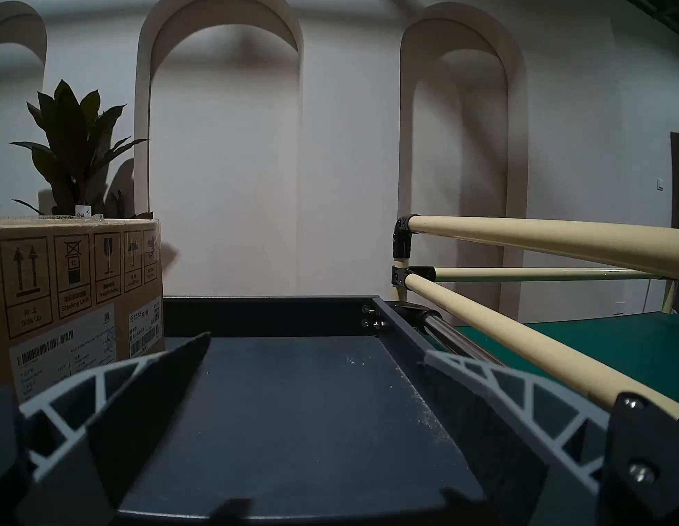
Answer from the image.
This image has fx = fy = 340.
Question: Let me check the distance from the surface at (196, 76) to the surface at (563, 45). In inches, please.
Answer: 99.1

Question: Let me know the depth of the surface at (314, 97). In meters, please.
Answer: 1.718

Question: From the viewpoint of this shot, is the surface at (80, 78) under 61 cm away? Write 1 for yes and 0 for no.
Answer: 0

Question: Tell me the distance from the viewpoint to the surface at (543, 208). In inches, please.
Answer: 87.6

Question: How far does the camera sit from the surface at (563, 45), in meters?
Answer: 2.113

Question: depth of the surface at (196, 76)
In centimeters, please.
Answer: 175.9

